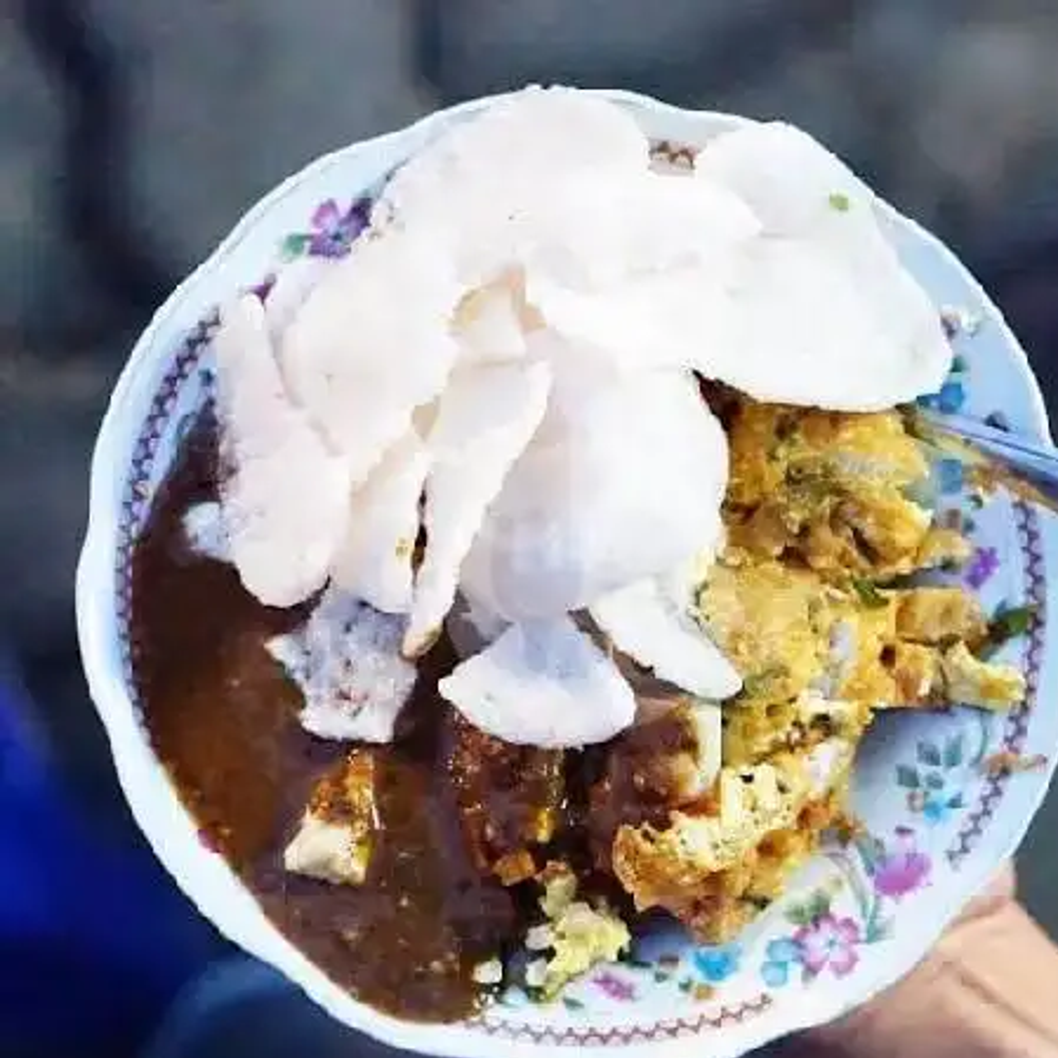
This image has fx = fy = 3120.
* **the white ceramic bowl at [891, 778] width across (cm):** 20.9
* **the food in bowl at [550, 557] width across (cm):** 19.3
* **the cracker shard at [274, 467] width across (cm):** 2.3
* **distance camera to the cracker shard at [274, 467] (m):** 0.622
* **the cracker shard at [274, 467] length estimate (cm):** 6.1
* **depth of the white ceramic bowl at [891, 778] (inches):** 26.3
